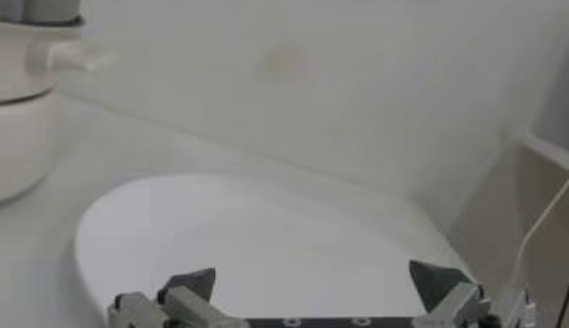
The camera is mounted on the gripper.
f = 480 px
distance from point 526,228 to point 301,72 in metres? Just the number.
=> 0.476
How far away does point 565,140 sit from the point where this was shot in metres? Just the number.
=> 0.777
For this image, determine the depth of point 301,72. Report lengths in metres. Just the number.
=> 0.714
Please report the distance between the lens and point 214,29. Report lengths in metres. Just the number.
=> 0.689
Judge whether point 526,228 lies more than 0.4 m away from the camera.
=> yes
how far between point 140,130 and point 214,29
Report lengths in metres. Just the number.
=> 0.177
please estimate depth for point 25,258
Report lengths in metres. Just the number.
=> 0.340
